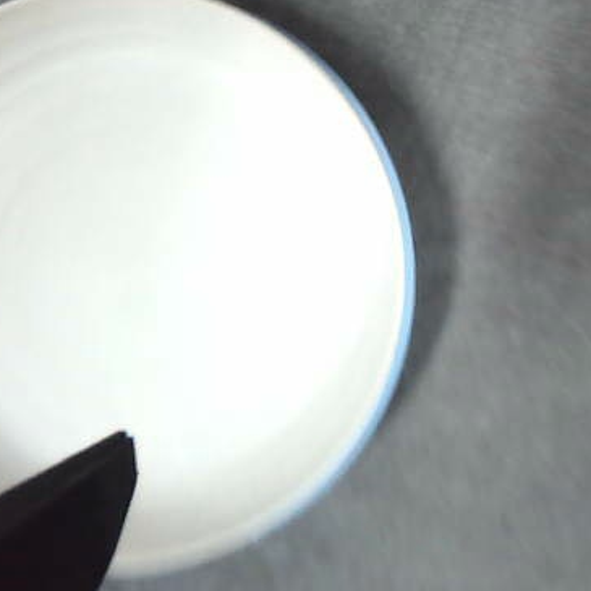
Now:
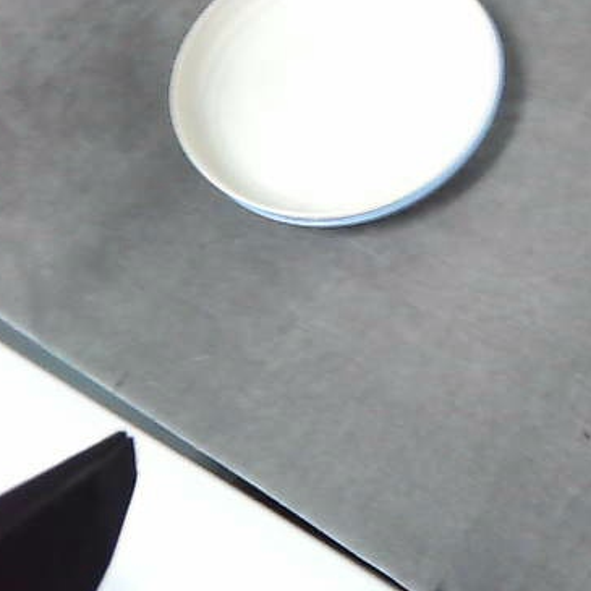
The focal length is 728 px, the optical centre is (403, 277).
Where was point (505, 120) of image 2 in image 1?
[432, 287]
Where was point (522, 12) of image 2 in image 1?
[430, 49]
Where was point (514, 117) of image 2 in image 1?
[444, 277]
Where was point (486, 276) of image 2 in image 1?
[443, 571]
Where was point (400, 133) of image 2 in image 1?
[261, 339]
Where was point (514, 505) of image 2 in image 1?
out of view
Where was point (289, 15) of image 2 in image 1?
[14, 116]
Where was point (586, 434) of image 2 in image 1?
out of view
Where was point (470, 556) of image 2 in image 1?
out of view
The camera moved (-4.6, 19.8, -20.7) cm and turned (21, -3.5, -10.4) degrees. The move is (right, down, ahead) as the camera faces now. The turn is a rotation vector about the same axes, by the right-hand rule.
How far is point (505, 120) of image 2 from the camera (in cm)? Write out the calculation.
Same point in image 1: (432, 287)
Lens distortion: small
Without the rotation = (432, 287) rotated by (-21, 3.5, 10.4) degrees = (453, 577)
Shift in y = 577 - 120 = 457 px
Pixels from centre = 577 - 277 = 300 px
Depth = (focal length × move down - pixels from centre × move ahead) / shift = (728 × 19.8 - 300 × (-20.7)) / 457 = (14414.4 - (-6210)) / 457 = 20624.4 / 457 = 45.1 cm
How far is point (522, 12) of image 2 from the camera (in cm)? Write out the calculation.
Same point in image 1: (430, 49)
Lens distortion: small
Without the rotation = (430, 49) rotated by (-21, 3.5, 10.4) degrees = (488, 333)
Shift in y = 333 - 12 = 321 px
Pixels from centre = 333 - 277 = 56 px
Depth = (focal length × move down - pixels from centre × move ahead) / shift = (728 × 19.8 - 56 × (-20.7)) / 321 = (14414.4 - (-1159.2)) / 321 = 15573.6 / 321 = 48.5 cm
